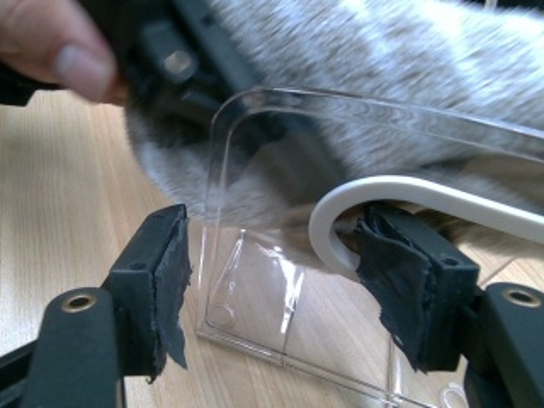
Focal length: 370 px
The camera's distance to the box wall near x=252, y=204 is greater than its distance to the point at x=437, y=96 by 2.9 centimeters.
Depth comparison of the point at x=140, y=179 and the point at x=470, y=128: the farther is the point at x=140, y=179.
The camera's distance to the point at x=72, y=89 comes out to 10.1 centimeters.
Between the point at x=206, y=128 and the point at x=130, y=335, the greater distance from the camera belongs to the point at x=206, y=128.
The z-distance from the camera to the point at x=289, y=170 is 10.6 centimeters.
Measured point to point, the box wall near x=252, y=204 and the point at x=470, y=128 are 6.2 centimeters apart.
